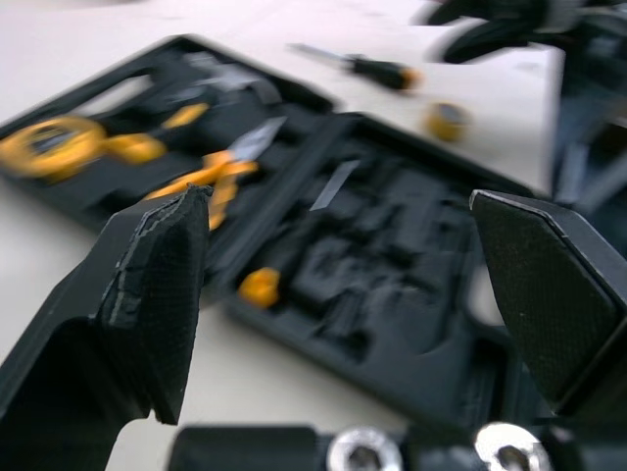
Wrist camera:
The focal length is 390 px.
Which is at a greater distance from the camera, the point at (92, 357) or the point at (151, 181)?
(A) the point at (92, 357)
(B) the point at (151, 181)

B

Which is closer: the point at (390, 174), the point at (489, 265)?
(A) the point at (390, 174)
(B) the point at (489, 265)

B

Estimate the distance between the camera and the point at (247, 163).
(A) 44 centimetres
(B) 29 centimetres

B

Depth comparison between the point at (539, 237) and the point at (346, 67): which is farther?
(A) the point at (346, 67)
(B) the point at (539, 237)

A

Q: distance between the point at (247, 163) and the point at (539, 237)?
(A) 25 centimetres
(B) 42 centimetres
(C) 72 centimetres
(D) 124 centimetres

A

